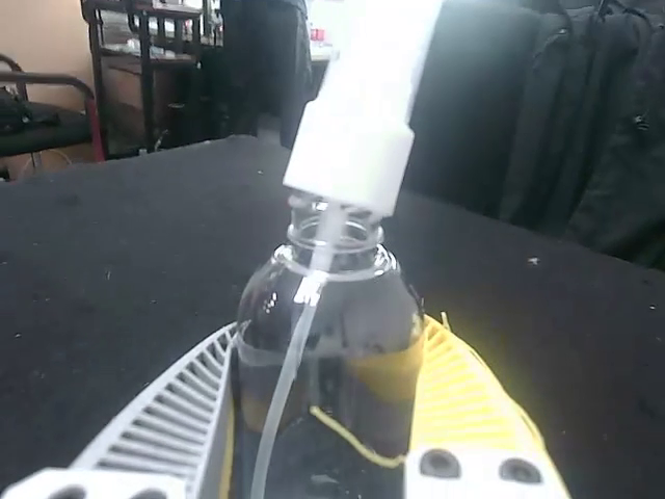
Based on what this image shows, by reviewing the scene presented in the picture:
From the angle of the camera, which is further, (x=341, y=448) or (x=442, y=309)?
(x=442, y=309)

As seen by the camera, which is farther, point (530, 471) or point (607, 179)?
point (607, 179)

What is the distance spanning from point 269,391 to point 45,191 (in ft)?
1.11

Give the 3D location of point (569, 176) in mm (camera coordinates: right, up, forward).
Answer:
(243, 65, 462)

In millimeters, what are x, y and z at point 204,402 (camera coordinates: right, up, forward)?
(-23, -31, 93)

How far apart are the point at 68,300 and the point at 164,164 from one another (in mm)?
226

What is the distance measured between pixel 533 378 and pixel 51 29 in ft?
6.27

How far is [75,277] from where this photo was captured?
10.57 inches

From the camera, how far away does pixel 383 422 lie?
0.315 ft

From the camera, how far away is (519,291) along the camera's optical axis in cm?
31.5

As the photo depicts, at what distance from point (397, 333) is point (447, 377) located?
0.051 ft

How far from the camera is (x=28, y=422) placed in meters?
0.17

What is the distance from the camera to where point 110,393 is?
0.19 metres

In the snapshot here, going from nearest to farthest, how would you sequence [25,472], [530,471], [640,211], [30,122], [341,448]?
[530,471] < [341,448] < [25,472] < [640,211] < [30,122]

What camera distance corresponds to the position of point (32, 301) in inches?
9.58

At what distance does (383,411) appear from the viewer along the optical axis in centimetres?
9.6

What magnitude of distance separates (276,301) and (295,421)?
0.080ft

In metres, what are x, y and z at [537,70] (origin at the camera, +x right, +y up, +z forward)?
(0.205, 0.163, 0.448)

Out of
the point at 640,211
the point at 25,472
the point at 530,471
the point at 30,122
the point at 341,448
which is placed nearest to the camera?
the point at 530,471

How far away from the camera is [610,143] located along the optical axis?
43.3 centimetres

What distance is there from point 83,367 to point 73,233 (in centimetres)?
13.5

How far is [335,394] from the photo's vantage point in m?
0.09

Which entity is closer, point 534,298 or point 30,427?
point 30,427
